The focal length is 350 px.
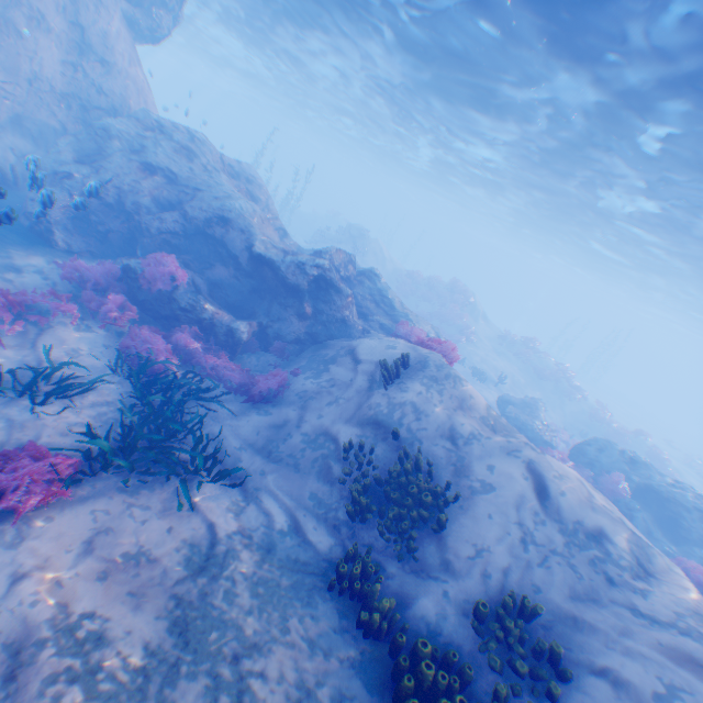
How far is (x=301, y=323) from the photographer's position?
11.9 m

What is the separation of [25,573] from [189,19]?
130 feet

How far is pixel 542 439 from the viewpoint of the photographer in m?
15.9

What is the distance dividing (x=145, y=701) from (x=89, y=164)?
15082 millimetres

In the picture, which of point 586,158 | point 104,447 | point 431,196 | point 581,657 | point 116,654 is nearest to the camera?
point 116,654

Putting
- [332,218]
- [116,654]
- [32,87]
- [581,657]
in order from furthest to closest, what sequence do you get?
1. [332,218]
2. [32,87]
3. [581,657]
4. [116,654]

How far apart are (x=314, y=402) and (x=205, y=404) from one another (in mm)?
2843

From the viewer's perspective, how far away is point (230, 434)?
8.71m

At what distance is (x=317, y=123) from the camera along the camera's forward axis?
44.8 meters

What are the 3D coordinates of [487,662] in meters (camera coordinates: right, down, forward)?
(1.91, 4.38, 4.94)

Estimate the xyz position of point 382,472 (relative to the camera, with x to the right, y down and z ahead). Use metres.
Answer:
(0.71, 2.77, 8.01)

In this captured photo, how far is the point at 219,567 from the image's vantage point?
18.2ft

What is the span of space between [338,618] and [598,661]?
3722mm

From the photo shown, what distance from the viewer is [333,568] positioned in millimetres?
6344

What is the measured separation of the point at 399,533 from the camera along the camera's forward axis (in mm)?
6891

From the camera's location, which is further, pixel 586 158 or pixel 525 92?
pixel 586 158

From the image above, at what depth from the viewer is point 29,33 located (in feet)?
40.3

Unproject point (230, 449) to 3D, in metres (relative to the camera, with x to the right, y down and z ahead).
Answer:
(-2.85, 2.31, 8.26)

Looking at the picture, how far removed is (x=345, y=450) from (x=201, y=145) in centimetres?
1402

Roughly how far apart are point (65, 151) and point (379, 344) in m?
12.6

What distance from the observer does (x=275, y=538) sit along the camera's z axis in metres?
6.51

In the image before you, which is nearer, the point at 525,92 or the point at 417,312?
the point at 525,92

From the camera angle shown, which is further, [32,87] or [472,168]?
[472,168]
